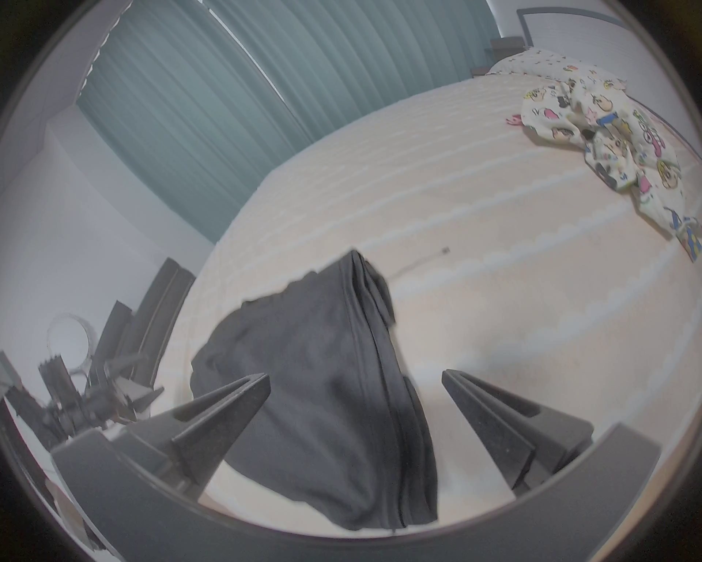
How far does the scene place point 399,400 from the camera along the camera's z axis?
4.50 inches

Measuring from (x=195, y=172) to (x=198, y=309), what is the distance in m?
1.723

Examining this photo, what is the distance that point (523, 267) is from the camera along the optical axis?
0.125 meters

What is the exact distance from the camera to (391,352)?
0.137 metres

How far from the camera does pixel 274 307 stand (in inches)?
9.36

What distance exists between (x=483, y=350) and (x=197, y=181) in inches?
87.90

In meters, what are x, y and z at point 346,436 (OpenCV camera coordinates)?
(-0.003, 0.111, 0.114)

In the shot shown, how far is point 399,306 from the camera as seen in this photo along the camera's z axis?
0.545 feet

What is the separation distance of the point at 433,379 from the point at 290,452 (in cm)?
13.2

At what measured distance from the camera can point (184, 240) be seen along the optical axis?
1.613m

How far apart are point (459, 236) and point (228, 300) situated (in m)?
0.409

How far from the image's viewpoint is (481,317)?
0.410 feet

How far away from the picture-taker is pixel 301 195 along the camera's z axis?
0.459 meters

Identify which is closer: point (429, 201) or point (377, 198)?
point (429, 201)

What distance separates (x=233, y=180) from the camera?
144.2cm

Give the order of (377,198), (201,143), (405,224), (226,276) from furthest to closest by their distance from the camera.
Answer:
(201,143), (226,276), (377,198), (405,224)

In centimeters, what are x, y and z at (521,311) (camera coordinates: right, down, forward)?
(12.7, 2.2, 11.0)

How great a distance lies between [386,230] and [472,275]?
0.118 metres

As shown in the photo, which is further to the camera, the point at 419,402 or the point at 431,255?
the point at 431,255

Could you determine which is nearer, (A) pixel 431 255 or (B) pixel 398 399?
(B) pixel 398 399

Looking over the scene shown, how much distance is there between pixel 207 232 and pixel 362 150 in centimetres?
221.0

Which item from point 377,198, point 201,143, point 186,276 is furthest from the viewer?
point 186,276

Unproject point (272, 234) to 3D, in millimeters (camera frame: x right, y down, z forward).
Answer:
(-179, -109, 408)
